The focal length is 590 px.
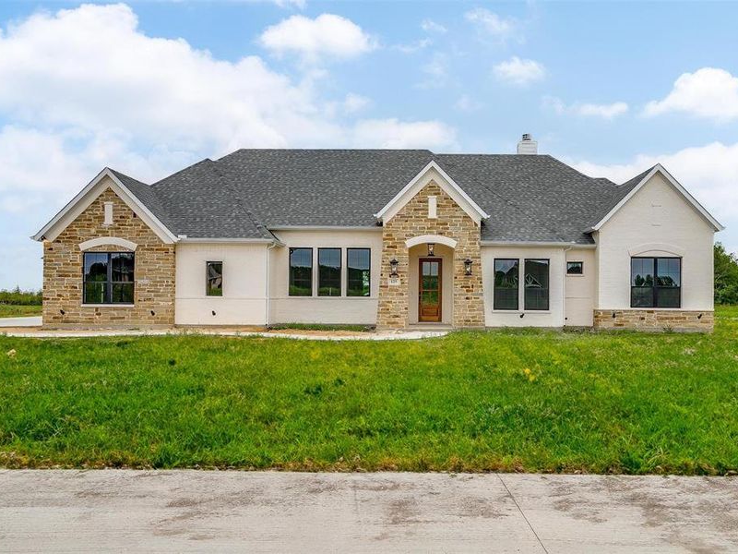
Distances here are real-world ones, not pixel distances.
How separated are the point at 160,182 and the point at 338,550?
21356mm

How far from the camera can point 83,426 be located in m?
7.82

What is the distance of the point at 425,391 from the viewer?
31.0 ft

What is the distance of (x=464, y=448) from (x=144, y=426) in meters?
4.17

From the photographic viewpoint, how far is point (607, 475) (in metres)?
6.26

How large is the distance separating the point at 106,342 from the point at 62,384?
17.5ft

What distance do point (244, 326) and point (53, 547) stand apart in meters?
15.6

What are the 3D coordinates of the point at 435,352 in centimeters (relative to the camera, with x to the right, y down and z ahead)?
(149, 168, 1311)

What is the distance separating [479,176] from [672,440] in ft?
62.6

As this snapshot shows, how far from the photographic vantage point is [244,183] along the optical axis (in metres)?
23.9

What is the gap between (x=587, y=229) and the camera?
2124 cm

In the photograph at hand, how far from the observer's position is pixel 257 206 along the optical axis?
22245mm

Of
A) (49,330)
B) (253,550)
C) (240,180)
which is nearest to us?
(253,550)

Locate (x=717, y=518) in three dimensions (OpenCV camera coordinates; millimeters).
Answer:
(3053, 2115, 5120)

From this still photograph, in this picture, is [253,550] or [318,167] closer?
[253,550]

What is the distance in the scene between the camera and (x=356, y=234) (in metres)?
21.1

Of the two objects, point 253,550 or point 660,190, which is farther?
point 660,190

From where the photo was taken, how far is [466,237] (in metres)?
20.0

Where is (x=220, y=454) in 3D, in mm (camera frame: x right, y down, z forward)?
(-1675, 2009, 6683)

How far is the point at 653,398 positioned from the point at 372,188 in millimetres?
15900

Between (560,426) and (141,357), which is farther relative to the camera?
(141,357)

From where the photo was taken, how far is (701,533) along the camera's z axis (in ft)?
15.8

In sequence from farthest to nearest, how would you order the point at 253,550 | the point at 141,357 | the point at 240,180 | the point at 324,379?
1. the point at 240,180
2. the point at 141,357
3. the point at 324,379
4. the point at 253,550
